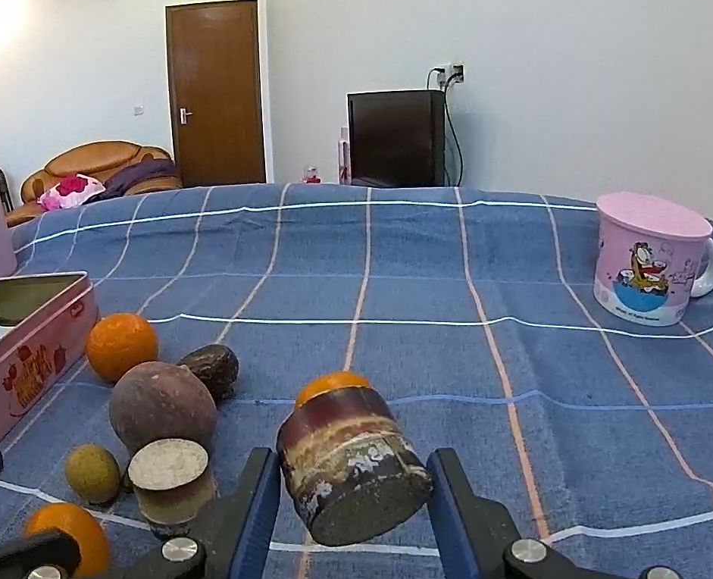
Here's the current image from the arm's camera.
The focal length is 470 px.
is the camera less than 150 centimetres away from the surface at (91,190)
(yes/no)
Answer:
No
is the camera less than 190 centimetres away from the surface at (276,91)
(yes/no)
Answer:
No
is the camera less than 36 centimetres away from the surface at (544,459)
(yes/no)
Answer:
Yes
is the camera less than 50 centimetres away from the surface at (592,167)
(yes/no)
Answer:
No
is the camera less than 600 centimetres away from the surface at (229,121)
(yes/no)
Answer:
Yes
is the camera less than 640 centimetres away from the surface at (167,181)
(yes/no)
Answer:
Yes
